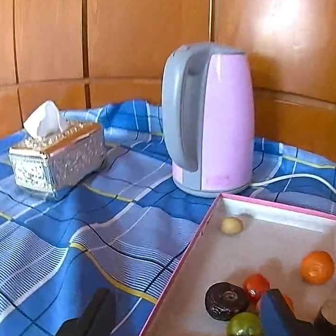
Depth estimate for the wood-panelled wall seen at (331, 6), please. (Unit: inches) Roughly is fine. ~18 inches
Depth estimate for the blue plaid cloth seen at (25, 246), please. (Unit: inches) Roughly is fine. ~14 inches
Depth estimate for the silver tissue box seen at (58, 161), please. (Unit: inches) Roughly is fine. ~19 inches
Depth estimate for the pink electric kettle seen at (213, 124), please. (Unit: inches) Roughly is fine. ~17 inches
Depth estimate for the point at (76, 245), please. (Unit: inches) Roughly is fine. ~13 inches
